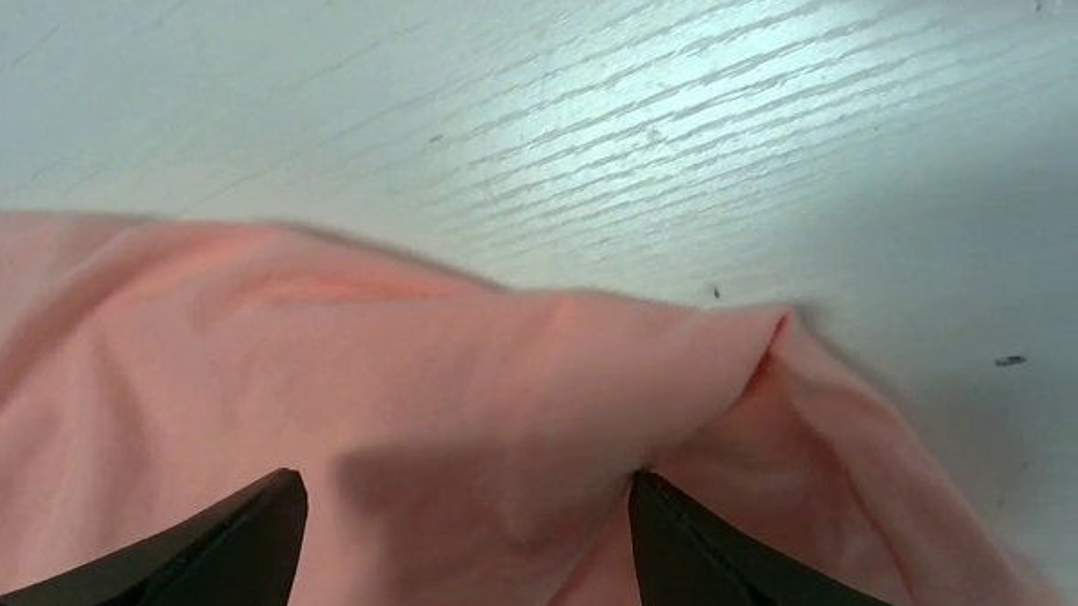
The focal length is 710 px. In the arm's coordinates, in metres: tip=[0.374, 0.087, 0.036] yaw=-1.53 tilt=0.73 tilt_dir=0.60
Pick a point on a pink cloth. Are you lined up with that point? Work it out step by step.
Pink cloth: at (119, 372)
Spot straight below the gripper: (482, 478)
Error right in the image ≈ -0.112 m
Error up in the image ≈ 0.013 m
Image right, in the arm's axes = (cos(yaw), sin(yaw)) = (cos(-1.53), sin(-1.53)) = (0.041, -0.999)
Image up, in the arm's axes = (-sin(yaw), cos(yaw)) = (0.999, 0.041)
Move = error right * image right + error up * image up = -0.112 * (0.041, -0.999) + 0.013 * (0.999, 0.041) = (0.008, 0.112) m
New position = tip + move = (0.374, 0.087) + (0.008, 0.112) = (0.382, 0.199) m
Distance to move = sqrt(0.008^2 + 0.112^2) = 0.112 m
Lined up (within 0.02 m)? 0.112 >= 0.02, so no
